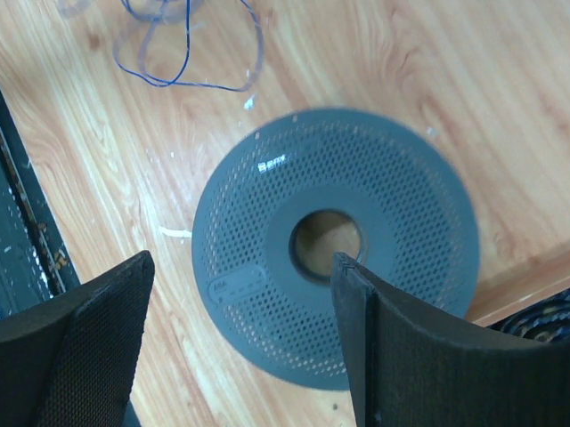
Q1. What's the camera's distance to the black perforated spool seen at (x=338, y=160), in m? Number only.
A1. 0.270

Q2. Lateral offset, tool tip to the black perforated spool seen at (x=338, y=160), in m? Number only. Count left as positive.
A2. -0.062

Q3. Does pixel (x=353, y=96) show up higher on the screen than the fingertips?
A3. yes

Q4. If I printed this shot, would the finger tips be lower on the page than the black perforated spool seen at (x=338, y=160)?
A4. yes

